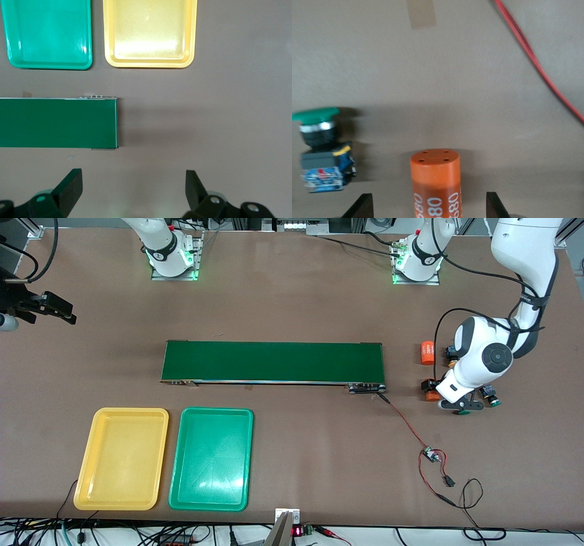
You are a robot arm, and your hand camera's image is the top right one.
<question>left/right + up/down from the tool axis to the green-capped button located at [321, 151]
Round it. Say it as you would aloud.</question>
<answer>left: ten centimetres / up: three centimetres</answer>
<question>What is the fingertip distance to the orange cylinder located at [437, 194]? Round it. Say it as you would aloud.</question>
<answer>one centimetre</answer>
